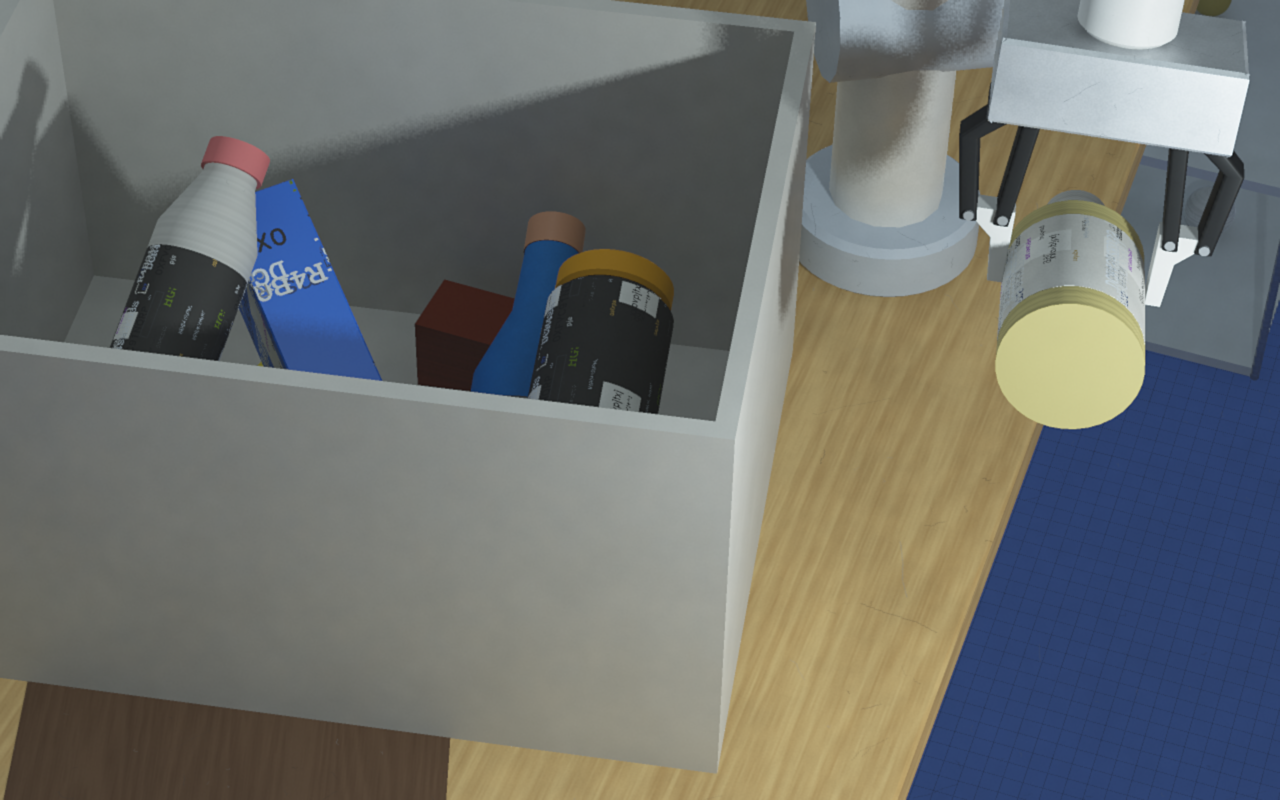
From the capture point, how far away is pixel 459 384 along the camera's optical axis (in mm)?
1549

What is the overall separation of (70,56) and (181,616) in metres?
0.332

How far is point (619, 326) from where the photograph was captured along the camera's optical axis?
1.389 meters

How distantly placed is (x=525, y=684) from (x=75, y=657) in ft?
0.722

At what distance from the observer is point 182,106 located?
1535 millimetres

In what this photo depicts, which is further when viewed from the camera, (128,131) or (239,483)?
(128,131)

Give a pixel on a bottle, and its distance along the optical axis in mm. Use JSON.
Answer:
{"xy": [1072, 314], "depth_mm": 1236}

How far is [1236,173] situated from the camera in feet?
4.108

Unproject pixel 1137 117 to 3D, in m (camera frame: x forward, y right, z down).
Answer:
(1.224, 0.208, -0.118)

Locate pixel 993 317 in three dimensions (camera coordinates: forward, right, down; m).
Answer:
(1.620, 0.196, -0.046)

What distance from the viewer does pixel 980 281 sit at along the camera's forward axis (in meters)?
1.641

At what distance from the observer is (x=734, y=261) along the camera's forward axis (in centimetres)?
154.8

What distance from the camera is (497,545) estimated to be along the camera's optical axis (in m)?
1.298

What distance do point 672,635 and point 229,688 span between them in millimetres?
226

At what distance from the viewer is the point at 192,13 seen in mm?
1491

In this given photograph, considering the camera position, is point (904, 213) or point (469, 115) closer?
point (469, 115)

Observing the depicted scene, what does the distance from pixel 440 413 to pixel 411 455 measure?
31 mm

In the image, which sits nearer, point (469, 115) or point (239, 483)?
point (239, 483)
